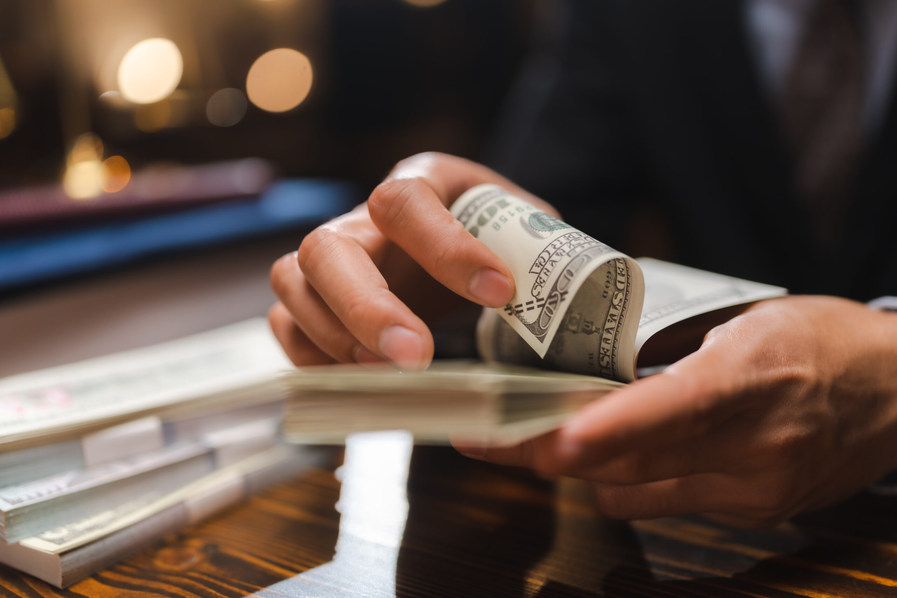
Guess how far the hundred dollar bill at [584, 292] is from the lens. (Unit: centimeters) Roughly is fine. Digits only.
22
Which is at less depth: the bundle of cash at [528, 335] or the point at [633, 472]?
point at [633, 472]
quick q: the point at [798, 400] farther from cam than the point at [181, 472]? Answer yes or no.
no
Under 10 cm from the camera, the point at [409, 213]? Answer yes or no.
no
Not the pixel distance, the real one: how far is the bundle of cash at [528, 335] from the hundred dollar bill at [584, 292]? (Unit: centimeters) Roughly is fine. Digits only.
3
